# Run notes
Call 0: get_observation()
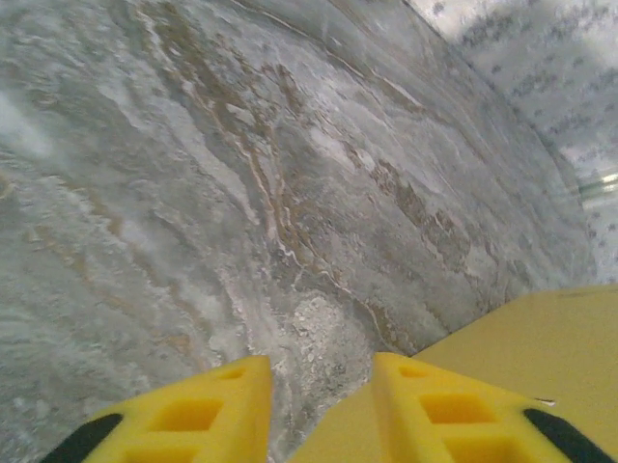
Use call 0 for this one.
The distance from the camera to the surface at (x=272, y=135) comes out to 20.4 cm.
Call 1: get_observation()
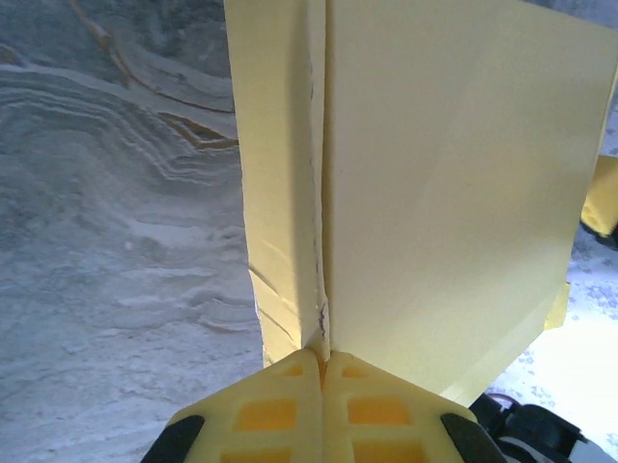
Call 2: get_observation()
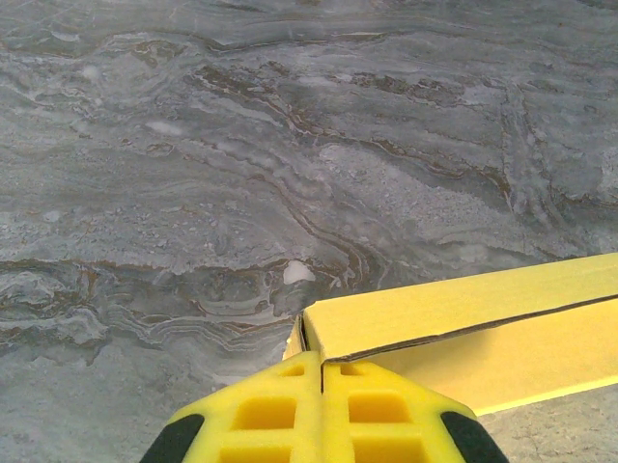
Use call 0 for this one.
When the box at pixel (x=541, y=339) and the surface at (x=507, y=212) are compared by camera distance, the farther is the surface at (x=507, y=212).
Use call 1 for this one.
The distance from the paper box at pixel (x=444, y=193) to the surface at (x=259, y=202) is 5.2 cm.
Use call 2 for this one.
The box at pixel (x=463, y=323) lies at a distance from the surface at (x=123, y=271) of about 22.4 cm.
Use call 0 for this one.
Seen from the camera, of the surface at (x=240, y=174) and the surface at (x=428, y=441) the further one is the surface at (x=240, y=174).
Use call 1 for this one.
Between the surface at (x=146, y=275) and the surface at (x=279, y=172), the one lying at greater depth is the surface at (x=146, y=275).
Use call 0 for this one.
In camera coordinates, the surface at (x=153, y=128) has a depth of 16.1 cm.
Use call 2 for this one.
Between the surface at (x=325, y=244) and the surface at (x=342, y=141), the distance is 11.1 cm.
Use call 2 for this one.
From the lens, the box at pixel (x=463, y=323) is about 9.8 cm away.
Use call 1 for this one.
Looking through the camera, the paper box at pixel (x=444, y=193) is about 10.5 cm away.
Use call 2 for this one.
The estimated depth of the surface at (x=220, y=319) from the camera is 23.7 cm.
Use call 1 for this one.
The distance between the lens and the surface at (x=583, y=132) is 17.4 cm.
